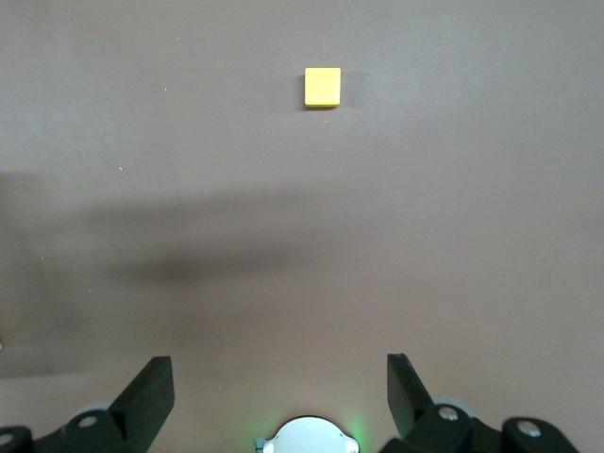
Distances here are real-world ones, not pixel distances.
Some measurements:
How far is point (568, 196) located from point (444, 356)?
=> Approximately 34 centimetres
Which lies at a shorter distance from the camera: point (444, 356) or point (523, 171)?
=> Point (523, 171)
how far point (277, 25) from point (65, 362)
=> Approximately 73 centimetres
How far are point (523, 171) and point (20, 69) from each other?
=> Approximately 81 centimetres
Camera-to-point (146, 216) range?
=> Approximately 62 centimetres
which one closer to camera, point (568, 196) or point (65, 362)?
=> Point (568, 196)
